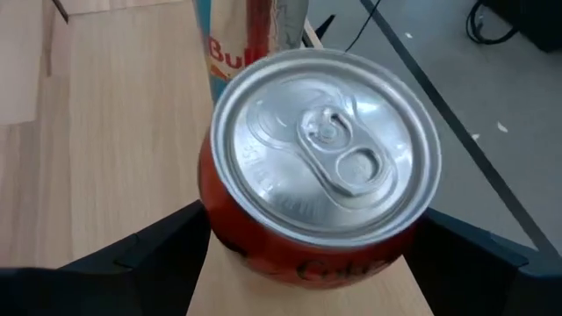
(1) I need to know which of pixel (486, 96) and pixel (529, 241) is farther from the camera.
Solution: pixel (486, 96)
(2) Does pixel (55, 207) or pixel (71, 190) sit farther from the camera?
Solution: pixel (55, 207)
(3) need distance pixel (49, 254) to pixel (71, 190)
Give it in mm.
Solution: 63
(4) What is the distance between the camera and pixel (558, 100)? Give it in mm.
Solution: 1508
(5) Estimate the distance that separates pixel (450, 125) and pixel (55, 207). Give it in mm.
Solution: 1540
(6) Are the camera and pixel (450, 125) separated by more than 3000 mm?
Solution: No
